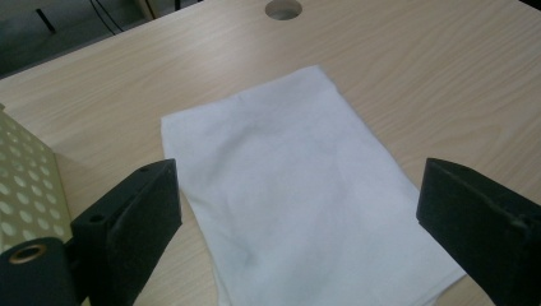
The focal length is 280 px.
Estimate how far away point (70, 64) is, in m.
0.329
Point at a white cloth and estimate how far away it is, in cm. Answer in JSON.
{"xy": [297, 188], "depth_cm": 23.6}
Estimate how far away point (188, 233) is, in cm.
22.1
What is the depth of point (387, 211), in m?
0.210
